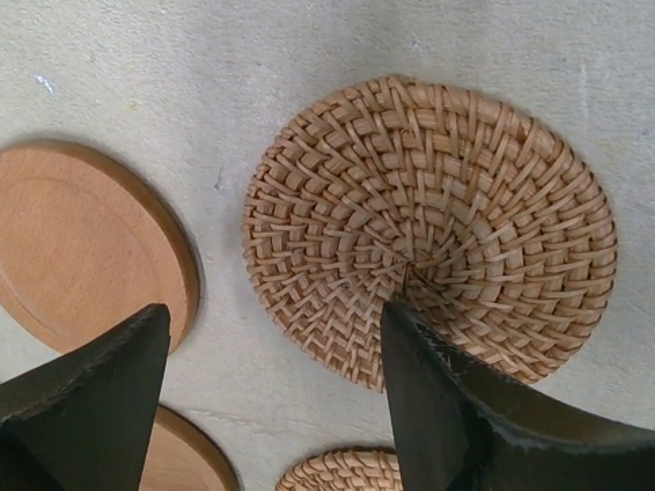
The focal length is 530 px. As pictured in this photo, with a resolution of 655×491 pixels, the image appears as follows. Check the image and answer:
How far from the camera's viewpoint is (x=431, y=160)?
0.128 meters

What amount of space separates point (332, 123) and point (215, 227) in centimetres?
5.2

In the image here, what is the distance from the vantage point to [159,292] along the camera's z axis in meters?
0.171

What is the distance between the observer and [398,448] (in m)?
0.124

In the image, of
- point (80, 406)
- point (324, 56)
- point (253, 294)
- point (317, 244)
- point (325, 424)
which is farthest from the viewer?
point (325, 424)

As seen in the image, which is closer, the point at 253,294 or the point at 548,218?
the point at 548,218

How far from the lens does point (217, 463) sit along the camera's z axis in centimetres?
21.2

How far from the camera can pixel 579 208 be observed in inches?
4.95

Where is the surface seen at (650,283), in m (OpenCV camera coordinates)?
(0.080, 0.009, 0.133)

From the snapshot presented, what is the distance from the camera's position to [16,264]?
18.4 centimetres

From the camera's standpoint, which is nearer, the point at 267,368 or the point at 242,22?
the point at 242,22

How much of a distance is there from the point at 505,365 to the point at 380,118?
76mm

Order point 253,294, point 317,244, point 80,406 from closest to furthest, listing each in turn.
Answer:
point 80,406 < point 317,244 < point 253,294

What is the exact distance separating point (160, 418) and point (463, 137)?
0.158m

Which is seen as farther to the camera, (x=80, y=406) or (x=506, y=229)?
(x=506, y=229)

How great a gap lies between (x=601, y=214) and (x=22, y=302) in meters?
0.194

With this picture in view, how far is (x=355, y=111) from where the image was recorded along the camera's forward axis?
12.8cm

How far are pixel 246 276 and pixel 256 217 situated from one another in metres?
0.025

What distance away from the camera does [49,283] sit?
184mm

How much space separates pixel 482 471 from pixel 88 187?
0.445 feet

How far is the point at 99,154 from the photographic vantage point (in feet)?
0.512

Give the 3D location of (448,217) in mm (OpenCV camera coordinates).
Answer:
(30, -7, 134)

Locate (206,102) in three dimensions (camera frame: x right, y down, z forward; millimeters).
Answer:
(-33, -39, 139)
